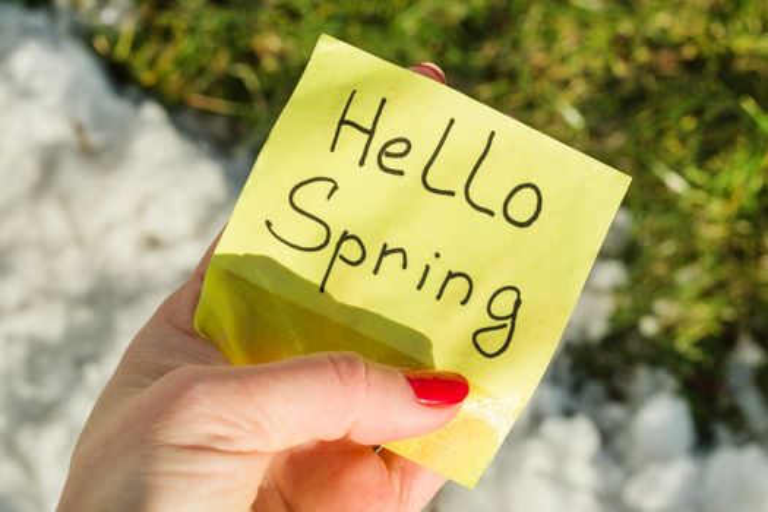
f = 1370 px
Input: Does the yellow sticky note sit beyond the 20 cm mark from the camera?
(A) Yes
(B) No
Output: A
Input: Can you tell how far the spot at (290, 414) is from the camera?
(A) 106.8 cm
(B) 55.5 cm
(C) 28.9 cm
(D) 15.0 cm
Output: C
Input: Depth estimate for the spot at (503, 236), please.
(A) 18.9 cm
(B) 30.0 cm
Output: B
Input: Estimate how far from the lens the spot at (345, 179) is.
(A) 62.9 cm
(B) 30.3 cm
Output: B
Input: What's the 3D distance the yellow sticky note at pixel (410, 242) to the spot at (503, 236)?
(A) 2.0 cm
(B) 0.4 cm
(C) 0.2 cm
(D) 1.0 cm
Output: A
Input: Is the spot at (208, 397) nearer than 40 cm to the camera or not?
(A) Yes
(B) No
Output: A
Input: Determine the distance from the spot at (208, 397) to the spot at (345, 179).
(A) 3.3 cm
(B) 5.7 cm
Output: B
